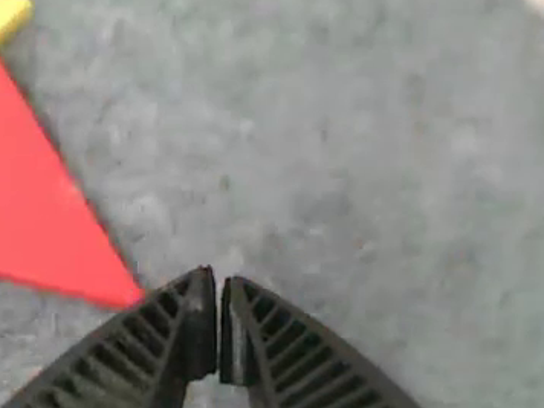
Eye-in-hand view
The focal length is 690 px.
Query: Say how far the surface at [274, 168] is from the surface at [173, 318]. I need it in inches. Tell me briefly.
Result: The 3D distance between the surface at [274, 168] and the surface at [173, 318] comes to 5.2 in.
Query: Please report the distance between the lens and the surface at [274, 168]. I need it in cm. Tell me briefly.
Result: The surface at [274, 168] lies at roughly 24.0 cm from the camera.
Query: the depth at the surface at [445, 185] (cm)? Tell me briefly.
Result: In this image, the depth of the surface at [445, 185] is roughly 26.1 cm.
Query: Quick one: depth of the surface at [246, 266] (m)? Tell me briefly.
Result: From the lens, the surface at [246, 266] is about 0.224 m away.
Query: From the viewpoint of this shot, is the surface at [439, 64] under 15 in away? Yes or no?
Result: Yes
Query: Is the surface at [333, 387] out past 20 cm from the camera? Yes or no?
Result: No
